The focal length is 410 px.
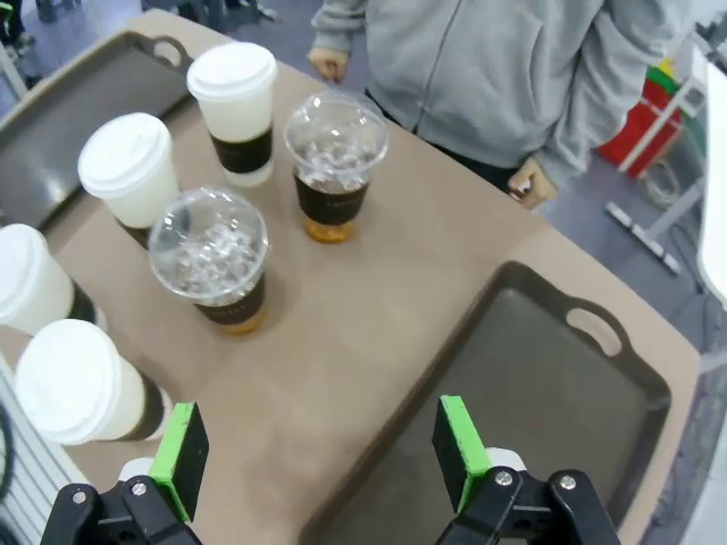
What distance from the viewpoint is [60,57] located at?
1.907 m

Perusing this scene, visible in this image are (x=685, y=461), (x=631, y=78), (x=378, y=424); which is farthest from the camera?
(x=685, y=461)

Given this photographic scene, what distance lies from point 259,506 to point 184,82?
1.973ft

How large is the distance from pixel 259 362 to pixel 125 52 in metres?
0.631

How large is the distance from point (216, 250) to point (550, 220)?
1695 millimetres

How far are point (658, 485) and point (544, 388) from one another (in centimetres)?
22.0

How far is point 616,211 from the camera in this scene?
68.03 inches

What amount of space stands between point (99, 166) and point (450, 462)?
1.106ft

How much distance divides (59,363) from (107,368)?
0.129ft

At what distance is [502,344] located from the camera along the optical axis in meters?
0.432

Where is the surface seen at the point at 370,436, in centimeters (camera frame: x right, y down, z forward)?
(0.6, 15.2, 38.4)

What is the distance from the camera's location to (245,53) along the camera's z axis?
351 millimetres

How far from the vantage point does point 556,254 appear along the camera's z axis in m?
0.493

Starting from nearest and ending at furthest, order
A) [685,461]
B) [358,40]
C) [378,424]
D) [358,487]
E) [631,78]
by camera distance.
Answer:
[358,487] → [378,424] → [631,78] → [685,461] → [358,40]

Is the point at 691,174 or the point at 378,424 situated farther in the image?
the point at 691,174

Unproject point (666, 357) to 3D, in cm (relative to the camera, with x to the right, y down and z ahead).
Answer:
(41.2, 10.3, 44.8)

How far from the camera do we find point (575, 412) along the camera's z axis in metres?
0.407

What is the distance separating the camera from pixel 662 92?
148.8cm

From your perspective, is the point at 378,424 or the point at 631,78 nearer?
the point at 378,424

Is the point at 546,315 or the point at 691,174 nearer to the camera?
the point at 546,315

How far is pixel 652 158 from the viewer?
178.0cm

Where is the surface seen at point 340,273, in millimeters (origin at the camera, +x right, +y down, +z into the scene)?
(-27, -9, 452)

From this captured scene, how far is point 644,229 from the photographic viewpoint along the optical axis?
1.751m
